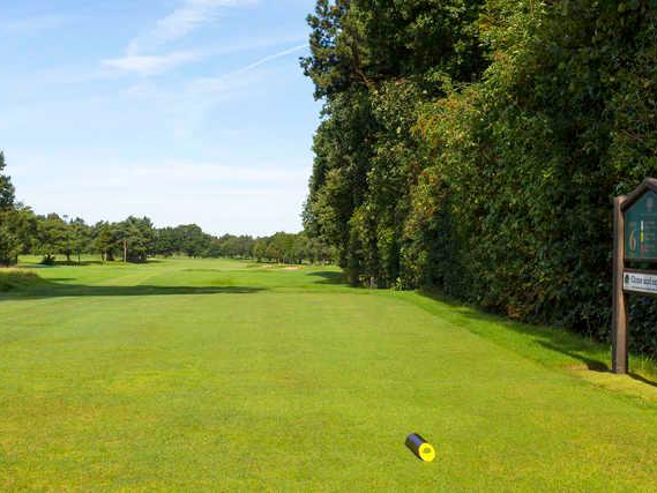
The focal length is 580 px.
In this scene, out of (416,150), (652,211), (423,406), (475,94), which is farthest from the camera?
(416,150)

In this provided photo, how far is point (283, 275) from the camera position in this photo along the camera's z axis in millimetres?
61233

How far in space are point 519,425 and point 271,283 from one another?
123ft

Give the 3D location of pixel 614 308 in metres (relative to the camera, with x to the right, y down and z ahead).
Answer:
(3.64, 0.79, 7.46)

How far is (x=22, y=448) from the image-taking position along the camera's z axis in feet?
14.1

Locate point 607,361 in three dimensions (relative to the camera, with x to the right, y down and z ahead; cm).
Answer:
(381, 158, 800)

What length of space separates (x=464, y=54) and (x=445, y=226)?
306 inches

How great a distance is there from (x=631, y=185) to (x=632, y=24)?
89.0 inches

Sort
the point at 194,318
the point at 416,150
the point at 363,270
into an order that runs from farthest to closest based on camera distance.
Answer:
the point at 363,270 > the point at 416,150 > the point at 194,318

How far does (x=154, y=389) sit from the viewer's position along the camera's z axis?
615 centimetres

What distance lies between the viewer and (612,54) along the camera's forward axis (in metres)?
8.43

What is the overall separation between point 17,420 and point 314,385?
2.87 metres

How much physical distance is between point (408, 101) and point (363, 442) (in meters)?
20.9

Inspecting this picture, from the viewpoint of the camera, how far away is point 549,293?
11415 millimetres

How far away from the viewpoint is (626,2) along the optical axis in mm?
7900

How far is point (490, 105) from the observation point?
43.6ft

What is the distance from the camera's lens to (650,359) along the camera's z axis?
7805 millimetres

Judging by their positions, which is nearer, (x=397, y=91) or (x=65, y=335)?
(x=65, y=335)

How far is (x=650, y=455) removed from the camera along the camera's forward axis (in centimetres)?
426

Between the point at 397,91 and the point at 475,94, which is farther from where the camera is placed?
the point at 397,91

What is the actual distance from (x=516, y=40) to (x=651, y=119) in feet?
18.1

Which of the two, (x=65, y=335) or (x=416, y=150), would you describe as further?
(x=416, y=150)

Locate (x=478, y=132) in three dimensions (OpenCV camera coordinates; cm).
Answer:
(358, -273, 1395)
